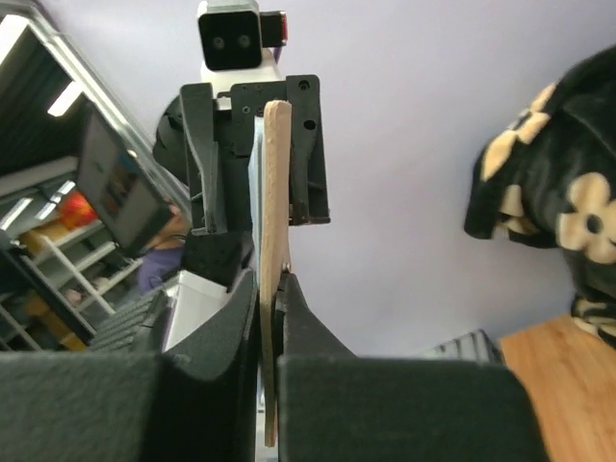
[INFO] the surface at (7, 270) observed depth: 3958 mm
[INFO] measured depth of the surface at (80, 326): 3964 mm
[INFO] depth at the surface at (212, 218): 210 mm
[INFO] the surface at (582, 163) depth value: 461 mm
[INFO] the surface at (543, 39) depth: 551 mm
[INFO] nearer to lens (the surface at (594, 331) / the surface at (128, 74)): the surface at (594, 331)
